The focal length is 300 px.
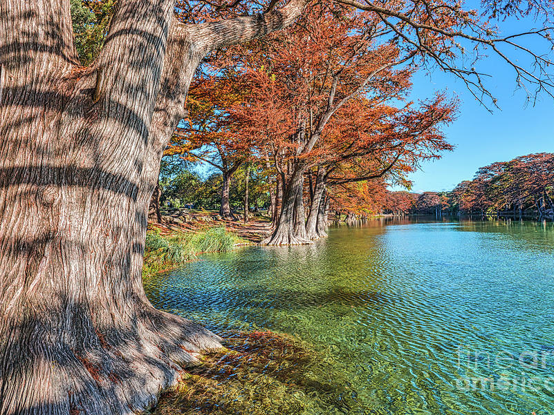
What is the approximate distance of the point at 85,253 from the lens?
206 centimetres

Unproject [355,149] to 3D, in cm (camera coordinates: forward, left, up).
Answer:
(1396, -363, 270)

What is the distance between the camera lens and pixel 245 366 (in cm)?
251

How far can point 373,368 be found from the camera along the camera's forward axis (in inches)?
97.6

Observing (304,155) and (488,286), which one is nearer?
(488,286)

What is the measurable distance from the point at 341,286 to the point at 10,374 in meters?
4.61

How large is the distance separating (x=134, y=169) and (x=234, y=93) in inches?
422

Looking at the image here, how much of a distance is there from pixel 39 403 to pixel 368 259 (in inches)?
309

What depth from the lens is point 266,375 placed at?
2.35 meters

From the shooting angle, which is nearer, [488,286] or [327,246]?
[488,286]

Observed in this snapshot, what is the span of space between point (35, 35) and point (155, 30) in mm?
843

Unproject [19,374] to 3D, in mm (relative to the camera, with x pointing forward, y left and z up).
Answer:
(1666, 1465, -950)

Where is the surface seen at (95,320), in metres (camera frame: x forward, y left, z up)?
(2.10, 1.29, -0.81)

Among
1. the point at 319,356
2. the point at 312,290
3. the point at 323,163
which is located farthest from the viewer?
the point at 323,163

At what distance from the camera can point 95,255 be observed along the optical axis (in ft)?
6.95

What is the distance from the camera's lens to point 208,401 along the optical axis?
2.00 meters

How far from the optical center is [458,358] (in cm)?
264

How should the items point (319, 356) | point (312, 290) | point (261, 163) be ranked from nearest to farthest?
1. point (319, 356)
2. point (312, 290)
3. point (261, 163)

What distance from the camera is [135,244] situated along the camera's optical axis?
247 cm

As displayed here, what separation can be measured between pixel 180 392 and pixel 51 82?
2.44m

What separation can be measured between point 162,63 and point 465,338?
3901 millimetres

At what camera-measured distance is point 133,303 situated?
244 cm

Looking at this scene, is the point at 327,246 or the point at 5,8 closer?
the point at 5,8
